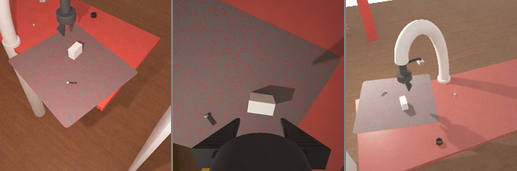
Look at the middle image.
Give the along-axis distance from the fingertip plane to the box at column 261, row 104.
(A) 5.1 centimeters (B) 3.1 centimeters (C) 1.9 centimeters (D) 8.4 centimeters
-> (D) 8.4 centimeters
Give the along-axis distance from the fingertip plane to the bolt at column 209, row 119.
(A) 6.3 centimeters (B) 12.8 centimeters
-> (B) 12.8 centimeters
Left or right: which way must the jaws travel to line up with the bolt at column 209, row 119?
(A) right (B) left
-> (B) left
